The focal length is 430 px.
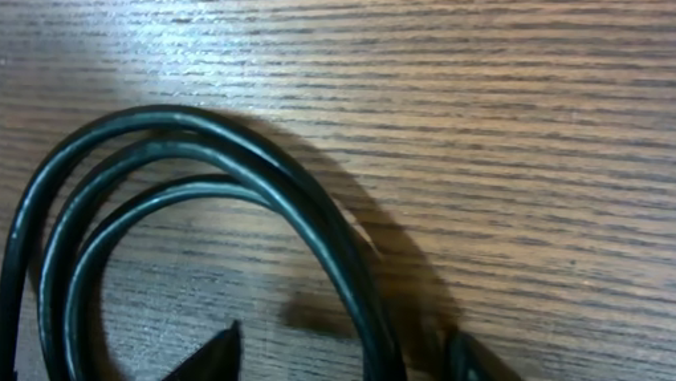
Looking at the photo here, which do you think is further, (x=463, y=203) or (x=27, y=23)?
(x=27, y=23)

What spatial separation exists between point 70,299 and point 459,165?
0.357 feet

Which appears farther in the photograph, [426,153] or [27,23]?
[27,23]

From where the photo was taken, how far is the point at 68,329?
120mm

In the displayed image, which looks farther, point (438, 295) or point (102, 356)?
point (102, 356)

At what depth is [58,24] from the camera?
0.109 meters

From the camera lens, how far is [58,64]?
0.362 ft

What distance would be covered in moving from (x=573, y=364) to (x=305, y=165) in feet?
0.238

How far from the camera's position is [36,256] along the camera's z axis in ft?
0.402

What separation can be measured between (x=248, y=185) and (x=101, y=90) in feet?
0.156

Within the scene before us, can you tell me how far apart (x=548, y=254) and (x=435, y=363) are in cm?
3.5

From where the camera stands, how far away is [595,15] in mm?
79

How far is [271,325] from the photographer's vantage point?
107mm

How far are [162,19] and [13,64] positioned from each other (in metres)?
0.046

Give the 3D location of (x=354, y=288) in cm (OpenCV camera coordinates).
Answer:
(0.4, 2.1, 9.1)

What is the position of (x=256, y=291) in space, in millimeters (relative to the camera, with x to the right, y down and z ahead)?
(-20, 25, 107)

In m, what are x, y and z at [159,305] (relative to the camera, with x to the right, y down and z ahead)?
(-0.047, 0.031, 0.115)

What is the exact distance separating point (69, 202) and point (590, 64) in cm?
12.5

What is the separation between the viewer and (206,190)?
10.3 cm

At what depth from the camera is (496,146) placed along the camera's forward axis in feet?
0.286

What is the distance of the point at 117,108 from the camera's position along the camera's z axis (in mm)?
108
